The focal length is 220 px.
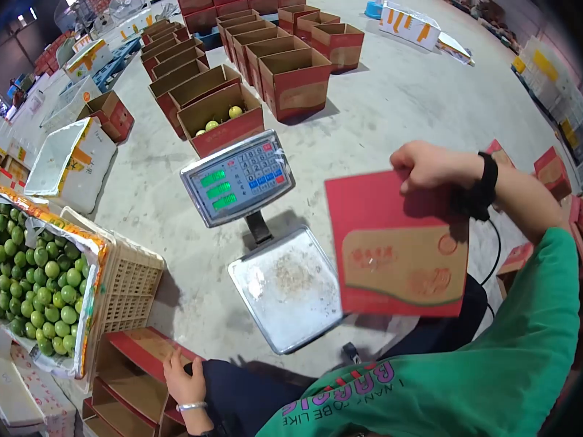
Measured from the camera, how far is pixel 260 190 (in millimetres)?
516

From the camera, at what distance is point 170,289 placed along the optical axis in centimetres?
74.3

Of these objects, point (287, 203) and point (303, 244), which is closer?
point (303, 244)

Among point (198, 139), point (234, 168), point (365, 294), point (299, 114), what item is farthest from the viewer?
point (299, 114)

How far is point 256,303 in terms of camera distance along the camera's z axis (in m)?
0.649

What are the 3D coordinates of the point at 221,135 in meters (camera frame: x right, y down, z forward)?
(-0.228, -0.273, 0.677)

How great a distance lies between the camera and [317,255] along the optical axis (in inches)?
27.77

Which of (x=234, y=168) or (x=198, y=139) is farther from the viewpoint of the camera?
(x=198, y=139)

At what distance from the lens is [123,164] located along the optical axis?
92.7 centimetres

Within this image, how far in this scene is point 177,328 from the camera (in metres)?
0.685

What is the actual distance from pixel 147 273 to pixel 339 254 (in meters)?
0.659

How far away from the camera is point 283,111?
95.9 centimetres

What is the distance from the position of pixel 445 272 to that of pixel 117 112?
156.1cm

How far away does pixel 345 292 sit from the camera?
429 mm

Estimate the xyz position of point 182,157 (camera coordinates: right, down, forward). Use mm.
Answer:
(-511, -293, 943)

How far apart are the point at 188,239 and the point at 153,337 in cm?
41.2

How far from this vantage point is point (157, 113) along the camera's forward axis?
108.9cm

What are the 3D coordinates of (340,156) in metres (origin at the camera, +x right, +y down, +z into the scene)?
(0.220, -0.271, 0.946)

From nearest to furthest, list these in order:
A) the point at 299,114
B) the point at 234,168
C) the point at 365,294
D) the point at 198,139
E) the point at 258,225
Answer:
the point at 365,294 → the point at 234,168 → the point at 198,139 → the point at 258,225 → the point at 299,114

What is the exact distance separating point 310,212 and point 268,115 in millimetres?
556

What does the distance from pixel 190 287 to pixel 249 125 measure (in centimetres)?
62.6

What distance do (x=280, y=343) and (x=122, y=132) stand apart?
135.0 centimetres

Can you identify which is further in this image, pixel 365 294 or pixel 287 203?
pixel 287 203
